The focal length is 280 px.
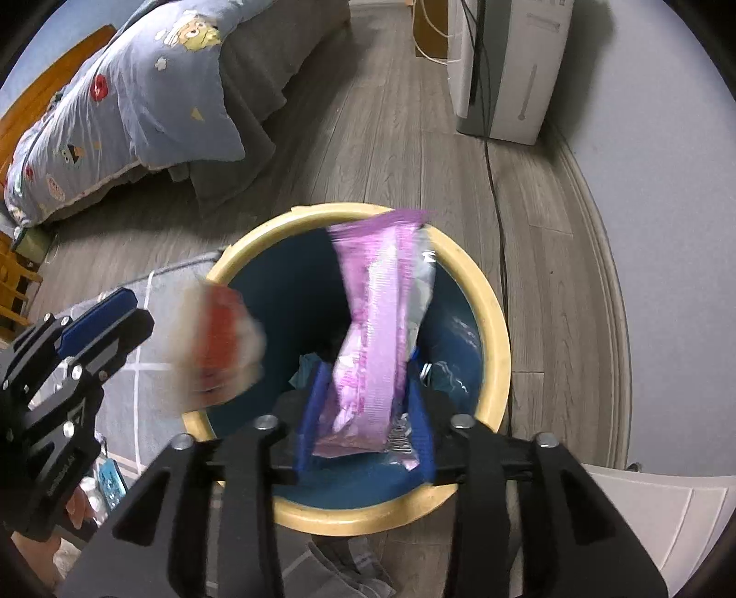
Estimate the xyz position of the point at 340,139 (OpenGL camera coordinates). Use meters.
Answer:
(-0.064, 0.434, -0.666)

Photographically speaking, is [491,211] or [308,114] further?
[308,114]

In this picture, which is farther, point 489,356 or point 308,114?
point 308,114

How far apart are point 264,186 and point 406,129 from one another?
404 millimetres

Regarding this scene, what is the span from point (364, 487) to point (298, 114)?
95.4cm

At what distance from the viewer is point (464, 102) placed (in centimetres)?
54.9

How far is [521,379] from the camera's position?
0.41 meters

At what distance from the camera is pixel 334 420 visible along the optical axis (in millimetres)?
111

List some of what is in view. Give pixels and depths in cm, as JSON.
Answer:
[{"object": "long purple wrapper", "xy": [373, 331], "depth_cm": 11.4}]

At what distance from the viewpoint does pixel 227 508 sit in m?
0.04

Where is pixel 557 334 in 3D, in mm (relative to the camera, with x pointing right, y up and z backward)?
(351, -60, -426)

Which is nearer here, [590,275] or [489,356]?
[489,356]

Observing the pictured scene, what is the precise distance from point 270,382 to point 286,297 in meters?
0.11

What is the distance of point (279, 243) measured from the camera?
24.3 centimetres

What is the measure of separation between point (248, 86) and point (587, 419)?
1008 mm

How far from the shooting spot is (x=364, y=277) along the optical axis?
12.9cm

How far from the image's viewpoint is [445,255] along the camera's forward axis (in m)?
0.21

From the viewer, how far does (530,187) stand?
0.55 m
